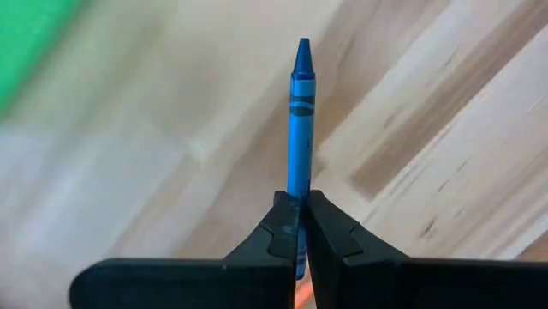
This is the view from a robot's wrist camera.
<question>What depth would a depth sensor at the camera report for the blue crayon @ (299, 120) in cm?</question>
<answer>9.0cm</answer>
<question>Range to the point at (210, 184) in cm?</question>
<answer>16.6cm</answer>
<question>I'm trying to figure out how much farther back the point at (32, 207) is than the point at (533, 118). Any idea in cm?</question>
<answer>2.5cm</answer>
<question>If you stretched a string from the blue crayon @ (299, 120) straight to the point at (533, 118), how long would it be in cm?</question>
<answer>14.5cm</answer>
